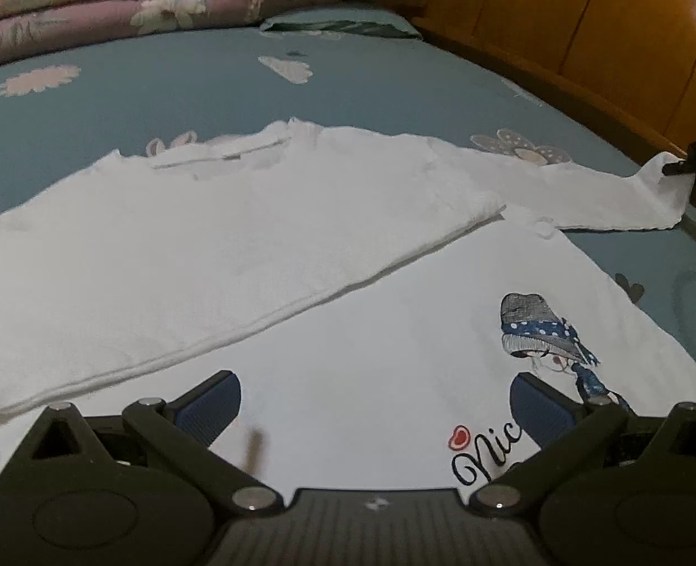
the white shirt at [281, 258] depth from viewpoint: 25.5 centimetres
estimated depth of the cap at [546, 331]: 25.1 centimetres
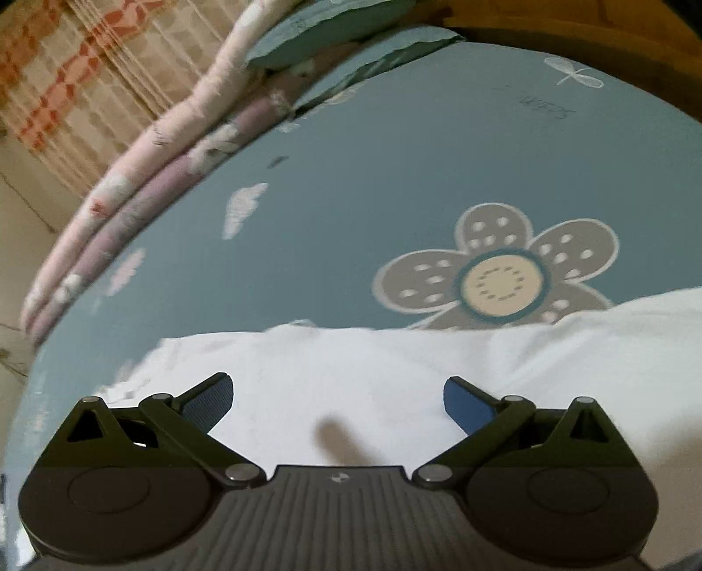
the spot at pixel [575, 229] depth from viewpoint: 16.5 centimetres
estimated depth of the blue flower-patterned sheet at [395, 176]: 29.5 centimetres
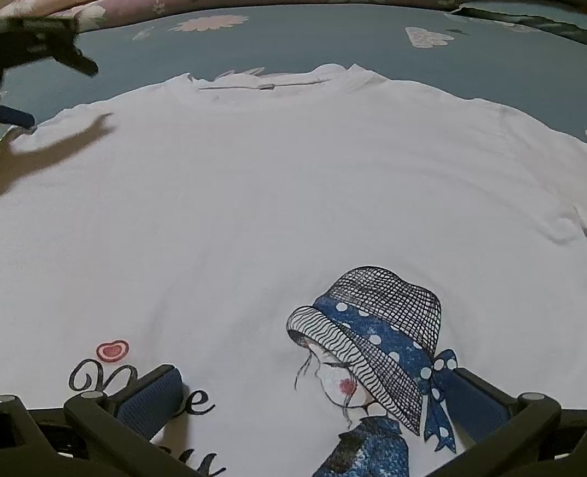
the teal bedsheet at [520, 66] depth from viewpoint: 43.8 centimetres
estimated depth of the white long-sleeved shirt at [274, 208]: 22.0 centimetres
